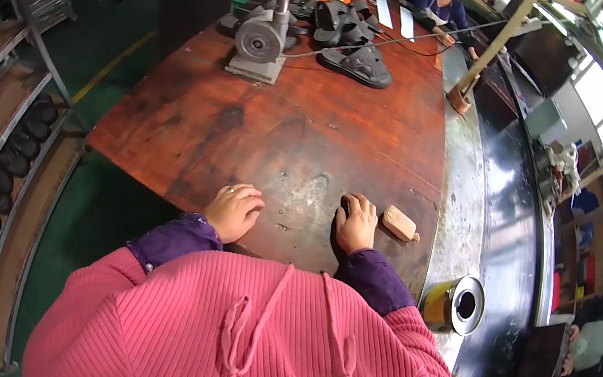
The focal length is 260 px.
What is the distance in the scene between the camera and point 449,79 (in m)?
1.013

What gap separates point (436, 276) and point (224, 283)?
1.852 ft

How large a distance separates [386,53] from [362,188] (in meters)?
0.643

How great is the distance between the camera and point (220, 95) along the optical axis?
1.970 ft

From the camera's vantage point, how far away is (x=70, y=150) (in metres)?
0.863

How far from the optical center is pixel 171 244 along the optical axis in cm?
35.5

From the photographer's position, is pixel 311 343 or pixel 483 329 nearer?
pixel 311 343

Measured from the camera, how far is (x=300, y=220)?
54.6cm

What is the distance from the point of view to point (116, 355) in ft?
0.397

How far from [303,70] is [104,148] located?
59.1 centimetres

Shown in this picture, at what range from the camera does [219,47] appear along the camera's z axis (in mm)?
673

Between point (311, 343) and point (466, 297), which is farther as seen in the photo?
point (466, 297)

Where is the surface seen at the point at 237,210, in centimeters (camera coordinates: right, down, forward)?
(-11.4, 4.0, 45.5)

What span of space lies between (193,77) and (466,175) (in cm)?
92.3

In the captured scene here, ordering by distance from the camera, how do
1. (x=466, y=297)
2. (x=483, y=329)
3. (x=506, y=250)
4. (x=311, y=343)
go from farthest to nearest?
(x=506, y=250), (x=483, y=329), (x=466, y=297), (x=311, y=343)

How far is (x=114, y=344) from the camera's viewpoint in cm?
12.6

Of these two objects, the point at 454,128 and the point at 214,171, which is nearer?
the point at 214,171

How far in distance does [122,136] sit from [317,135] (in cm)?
47.5

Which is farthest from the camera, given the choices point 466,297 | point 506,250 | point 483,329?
point 506,250

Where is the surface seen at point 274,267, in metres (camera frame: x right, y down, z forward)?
(-0.034, 0.104, 0.328)

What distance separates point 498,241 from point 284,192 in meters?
0.857

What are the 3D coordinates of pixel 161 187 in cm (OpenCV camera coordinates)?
(-28.4, 0.1, 47.0)

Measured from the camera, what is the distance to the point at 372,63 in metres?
0.748
